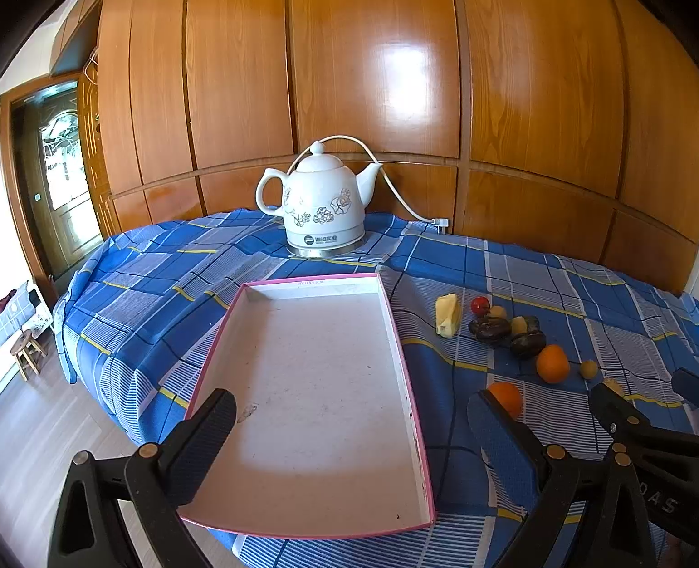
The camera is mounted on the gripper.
- dist the point at <503, 396> to the point at <505, 269> (millimetres)? Reply in plain English.
- It's about 309 millimeters.
- What depth would a depth sensor at the camera report for the point at <503, 396> (millimetres)? Reply in plain English.
- Looks like 188 millimeters.
- how far apart the point at <231, 441> and the point at <256, 397>
In millimetres, please. Reply in plain English.
- My estimate is 52 millimeters.
- Work out whether the point at <505, 269> or the point at <383, 364> is the more distant one. Reply in plain English.
- The point at <505, 269> is farther.
